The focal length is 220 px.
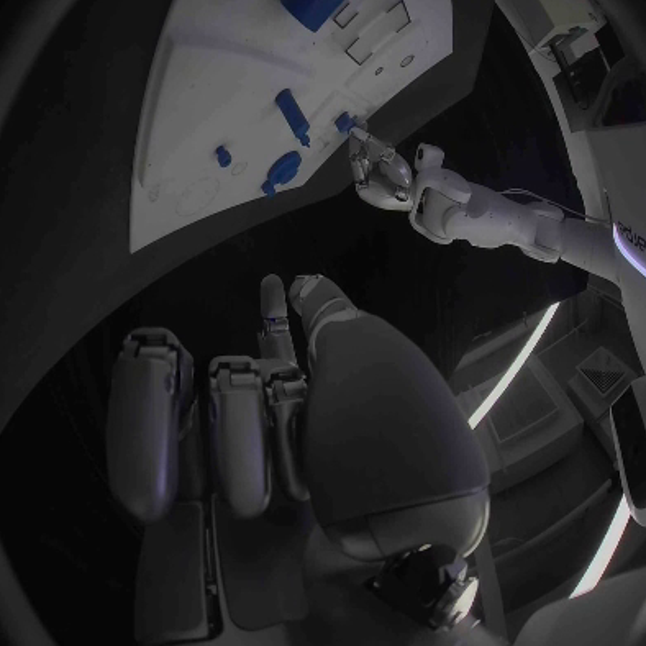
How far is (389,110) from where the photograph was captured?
374 mm

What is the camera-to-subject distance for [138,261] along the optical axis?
247 millimetres

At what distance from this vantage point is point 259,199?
409mm

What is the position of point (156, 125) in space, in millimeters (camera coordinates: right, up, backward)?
(-113, 110, -104)

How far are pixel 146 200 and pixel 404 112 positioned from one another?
1.744ft

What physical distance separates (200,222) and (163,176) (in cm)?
17.6

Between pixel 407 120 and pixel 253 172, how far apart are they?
1.498 feet

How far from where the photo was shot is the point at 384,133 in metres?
0.49

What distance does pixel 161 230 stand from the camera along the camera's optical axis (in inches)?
9.04

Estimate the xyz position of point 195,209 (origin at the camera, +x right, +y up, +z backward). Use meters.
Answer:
(-0.171, 0.126, -0.258)

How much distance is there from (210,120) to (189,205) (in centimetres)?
12.8

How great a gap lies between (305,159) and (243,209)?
139 mm

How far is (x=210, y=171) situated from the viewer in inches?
8.33

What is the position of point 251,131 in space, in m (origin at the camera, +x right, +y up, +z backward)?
(-0.073, 0.159, -0.191)

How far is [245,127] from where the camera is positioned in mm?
177

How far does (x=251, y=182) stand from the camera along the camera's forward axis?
312 mm

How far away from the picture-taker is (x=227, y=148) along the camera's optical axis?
187 millimetres

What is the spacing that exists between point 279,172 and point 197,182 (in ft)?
0.47
